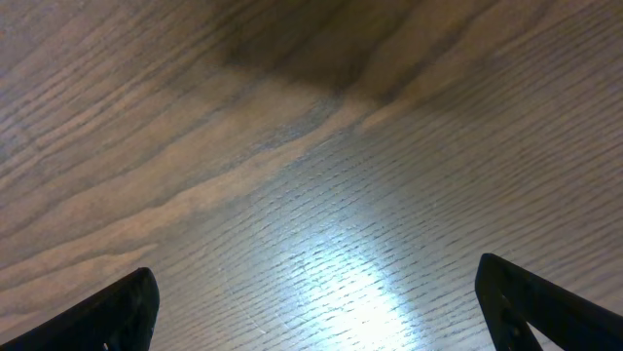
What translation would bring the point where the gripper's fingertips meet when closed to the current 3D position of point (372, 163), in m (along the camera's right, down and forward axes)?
(0.035, -0.041, 0.077)

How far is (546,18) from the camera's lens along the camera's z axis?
0.151 metres

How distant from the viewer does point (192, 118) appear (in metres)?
0.175

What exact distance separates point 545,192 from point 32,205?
29.9 cm

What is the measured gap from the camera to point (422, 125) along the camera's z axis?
0.165 meters

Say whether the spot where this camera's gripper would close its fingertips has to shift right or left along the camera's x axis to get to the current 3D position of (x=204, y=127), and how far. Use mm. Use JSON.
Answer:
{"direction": "left", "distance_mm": 57}

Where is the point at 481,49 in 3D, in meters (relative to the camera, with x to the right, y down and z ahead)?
(0.086, -0.062, 0.156)

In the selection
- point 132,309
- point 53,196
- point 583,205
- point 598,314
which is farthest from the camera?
point 53,196

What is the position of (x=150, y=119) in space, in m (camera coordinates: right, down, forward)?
(-0.089, -0.031, 0.177)

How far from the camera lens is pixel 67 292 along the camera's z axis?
20.5 centimetres

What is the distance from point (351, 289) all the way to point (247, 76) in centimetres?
13.5

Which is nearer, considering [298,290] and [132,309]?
[132,309]

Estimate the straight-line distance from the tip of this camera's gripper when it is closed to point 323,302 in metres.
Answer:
0.105

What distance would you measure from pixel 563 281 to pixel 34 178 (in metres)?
0.315

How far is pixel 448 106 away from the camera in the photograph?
0.533 feet

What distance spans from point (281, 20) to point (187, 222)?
4.92 inches

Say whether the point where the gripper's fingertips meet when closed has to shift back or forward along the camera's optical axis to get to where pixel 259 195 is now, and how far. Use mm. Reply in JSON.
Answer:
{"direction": "forward", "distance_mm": 86}

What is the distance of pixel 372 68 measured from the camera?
0.162m

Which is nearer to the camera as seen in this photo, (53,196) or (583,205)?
(583,205)

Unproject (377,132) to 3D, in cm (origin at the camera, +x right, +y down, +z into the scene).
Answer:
(3.6, -2.2, 16.8)

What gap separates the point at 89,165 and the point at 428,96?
19.7cm

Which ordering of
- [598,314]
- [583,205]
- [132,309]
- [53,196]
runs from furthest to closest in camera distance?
1. [53,196]
2. [583,205]
3. [132,309]
4. [598,314]

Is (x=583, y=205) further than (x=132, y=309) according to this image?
Yes

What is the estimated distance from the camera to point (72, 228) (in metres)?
0.195

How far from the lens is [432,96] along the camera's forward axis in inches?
6.38

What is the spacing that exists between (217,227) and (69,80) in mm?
117

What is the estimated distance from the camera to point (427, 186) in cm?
17.2
